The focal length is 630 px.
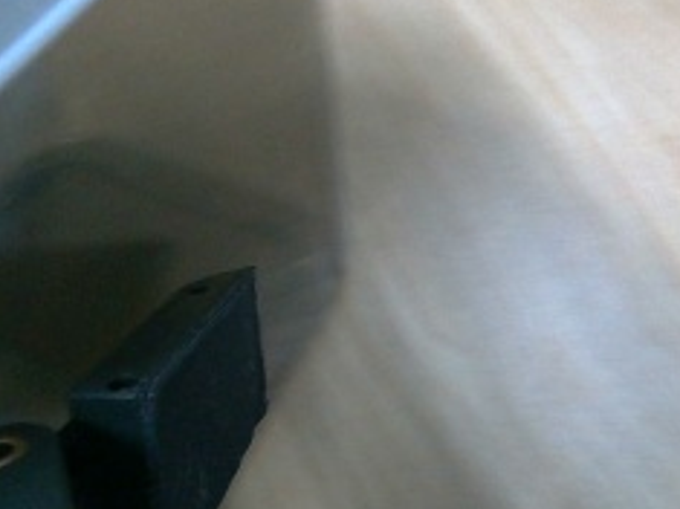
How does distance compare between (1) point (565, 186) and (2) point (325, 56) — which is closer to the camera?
(1) point (565, 186)

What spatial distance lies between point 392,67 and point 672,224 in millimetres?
110

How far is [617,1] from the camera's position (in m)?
0.228

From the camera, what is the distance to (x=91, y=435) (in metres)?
0.069

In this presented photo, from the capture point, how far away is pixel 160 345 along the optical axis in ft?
0.256

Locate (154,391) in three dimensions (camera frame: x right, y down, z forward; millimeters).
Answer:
(-19, 15, 69)

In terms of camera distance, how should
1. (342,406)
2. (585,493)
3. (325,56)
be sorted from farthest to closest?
1. (325,56)
2. (342,406)
3. (585,493)

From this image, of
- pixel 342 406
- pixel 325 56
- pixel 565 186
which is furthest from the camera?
pixel 325 56

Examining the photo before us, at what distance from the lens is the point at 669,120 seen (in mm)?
192

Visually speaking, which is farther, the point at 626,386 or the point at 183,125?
the point at 183,125

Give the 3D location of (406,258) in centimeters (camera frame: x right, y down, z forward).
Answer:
(2.0, 0.1, 17.9)

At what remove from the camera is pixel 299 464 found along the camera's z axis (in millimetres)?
152

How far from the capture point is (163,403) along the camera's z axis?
70 millimetres

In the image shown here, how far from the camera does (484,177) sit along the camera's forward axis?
0.627 feet

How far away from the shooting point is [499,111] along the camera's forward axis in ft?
0.675

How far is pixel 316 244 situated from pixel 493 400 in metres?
0.069

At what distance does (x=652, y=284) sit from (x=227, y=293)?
12.2 cm

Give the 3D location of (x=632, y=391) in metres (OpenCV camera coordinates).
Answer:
(0.072, 0.034, 0.146)

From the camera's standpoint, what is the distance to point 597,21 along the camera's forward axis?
0.732 feet

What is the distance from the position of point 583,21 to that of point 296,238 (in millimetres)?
135

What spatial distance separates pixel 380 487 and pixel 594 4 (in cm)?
19.1

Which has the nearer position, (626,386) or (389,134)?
(626,386)
